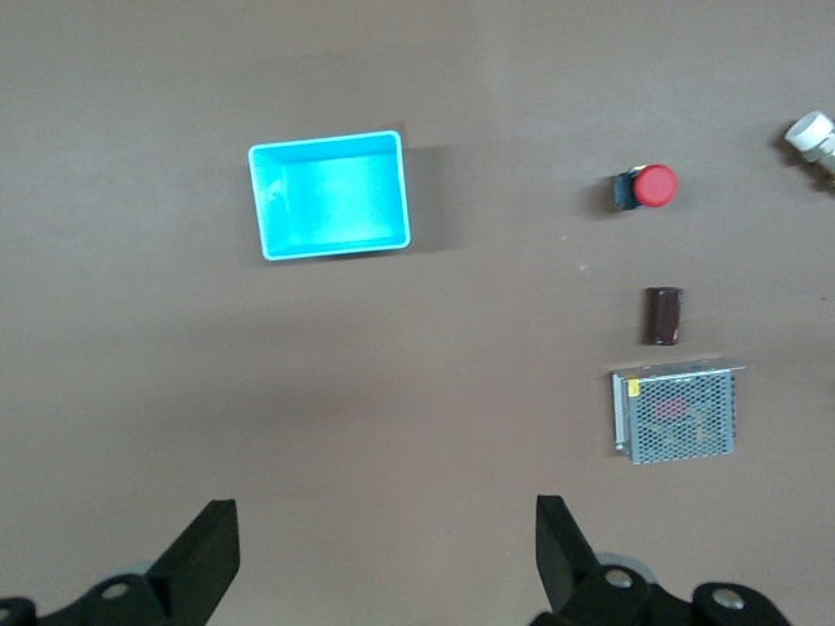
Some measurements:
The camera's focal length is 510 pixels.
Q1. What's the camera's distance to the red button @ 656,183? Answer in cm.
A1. 46.4 centimetres.

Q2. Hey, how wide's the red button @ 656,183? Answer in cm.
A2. 4.0 centimetres.

